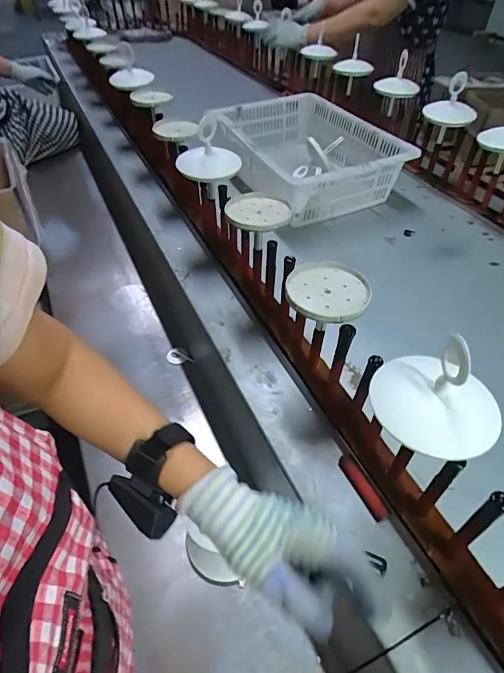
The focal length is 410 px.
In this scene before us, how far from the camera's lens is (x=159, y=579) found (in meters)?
0.63

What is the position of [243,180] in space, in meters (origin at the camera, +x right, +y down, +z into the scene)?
(-0.022, -0.415, 1.106)

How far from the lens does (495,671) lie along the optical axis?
418 millimetres

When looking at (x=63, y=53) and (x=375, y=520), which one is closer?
(x=375, y=520)

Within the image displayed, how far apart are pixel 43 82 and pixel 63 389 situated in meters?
1.61

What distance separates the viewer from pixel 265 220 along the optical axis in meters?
0.67

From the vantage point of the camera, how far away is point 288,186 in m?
0.91

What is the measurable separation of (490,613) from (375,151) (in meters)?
1.01

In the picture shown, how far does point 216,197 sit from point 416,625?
736mm

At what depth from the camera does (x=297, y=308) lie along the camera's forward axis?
52.3cm

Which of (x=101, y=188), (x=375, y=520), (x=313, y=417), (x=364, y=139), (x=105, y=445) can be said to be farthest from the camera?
(x=101, y=188)

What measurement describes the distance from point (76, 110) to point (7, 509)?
1628 millimetres

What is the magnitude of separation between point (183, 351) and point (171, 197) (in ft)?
1.29

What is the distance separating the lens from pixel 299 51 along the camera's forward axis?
1309mm

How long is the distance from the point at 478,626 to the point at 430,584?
5.6 centimetres

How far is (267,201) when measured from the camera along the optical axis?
0.70 metres

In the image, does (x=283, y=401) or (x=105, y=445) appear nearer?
(x=105, y=445)

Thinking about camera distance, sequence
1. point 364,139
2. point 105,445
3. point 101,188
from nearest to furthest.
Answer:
point 105,445 → point 364,139 → point 101,188

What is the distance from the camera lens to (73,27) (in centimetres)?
142.2

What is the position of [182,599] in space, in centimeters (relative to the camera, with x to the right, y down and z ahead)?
(-10.3, 39.3, 61.8)

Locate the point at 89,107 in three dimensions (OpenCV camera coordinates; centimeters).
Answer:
(-56.0, -78.8, 142.5)

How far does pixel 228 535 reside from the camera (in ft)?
1.07

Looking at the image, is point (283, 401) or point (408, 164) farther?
point (408, 164)
